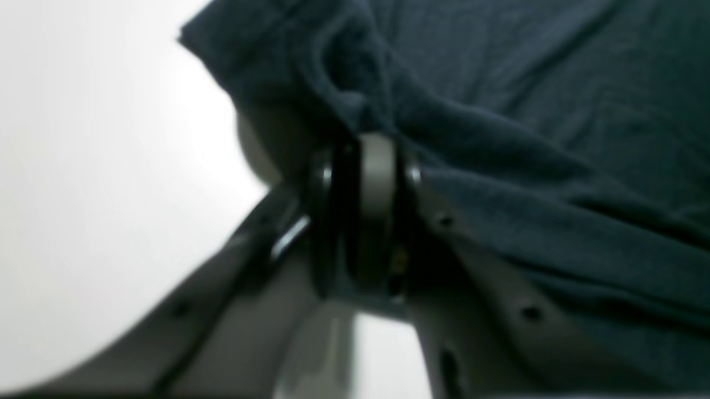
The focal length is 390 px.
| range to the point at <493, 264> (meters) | 0.07 |
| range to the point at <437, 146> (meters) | 0.18 |
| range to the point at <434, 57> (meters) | 0.20 |
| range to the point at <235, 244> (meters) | 0.08 |
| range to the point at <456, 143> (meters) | 0.18 |
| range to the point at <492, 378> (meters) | 0.06 |
